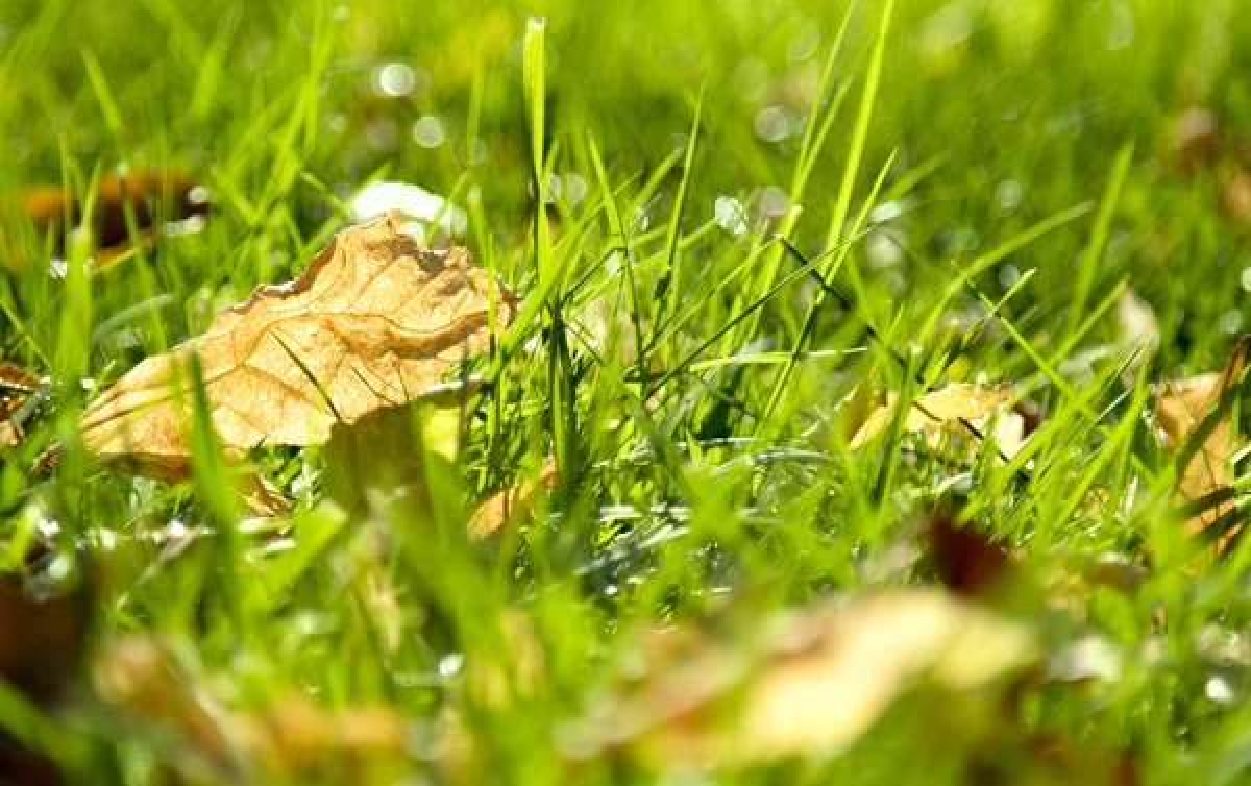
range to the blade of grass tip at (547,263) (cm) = 39.1
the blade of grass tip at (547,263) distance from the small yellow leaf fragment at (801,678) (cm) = 12.6
